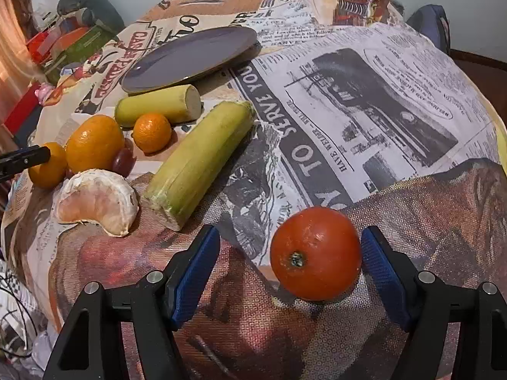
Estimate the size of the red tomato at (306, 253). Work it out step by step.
Real span ≈ 4.3 cm
Edge pixels: (270, 256), (360, 250)
Span in pixels = √((360 − 270)² + (256 − 250)²) = 90 px
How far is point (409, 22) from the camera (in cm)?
104.1
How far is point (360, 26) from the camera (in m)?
0.305
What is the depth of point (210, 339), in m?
0.094
